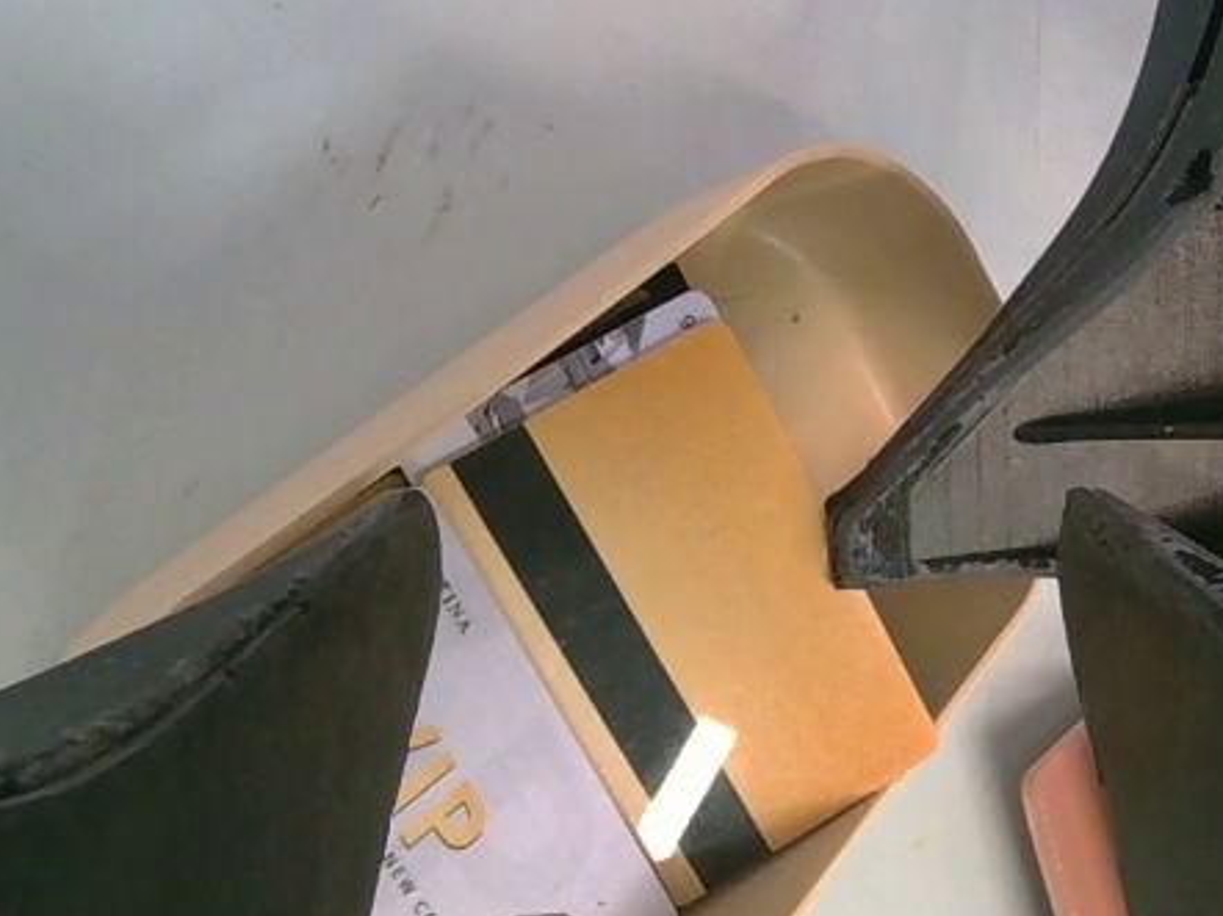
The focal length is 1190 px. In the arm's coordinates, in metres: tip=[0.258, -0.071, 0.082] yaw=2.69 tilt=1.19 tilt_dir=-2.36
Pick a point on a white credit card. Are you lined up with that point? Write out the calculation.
White credit card: pixel (682, 314)
Spot straight below the gripper: (560, 534)
Gap right in the image ≈ 0.016 m
Gap up in the image ≈ 0.036 m
Image right, in the arm's axes = (cos(yaw), sin(yaw)) = (cos(2.69), sin(2.69)) = (-0.900, 0.436)
Image up, in the arm's axes = (-sin(yaw), cos(yaw)) = (-0.436, -0.900)
Move = gap right × image right + gap up × image up = 0.016 × (-0.900, 0.436) + 0.036 × (-0.436, -0.900) = (-0.030, -0.025) m
Goal = tip + move = (0.258, -0.071) + (-0.030, -0.025) = (0.228, -0.096) m
Distance to move = √((-0.030)² + (-0.025)²) = 0.039 m
Lined up (within 0.02 m)? 0.039 ≥ 0.02, so no
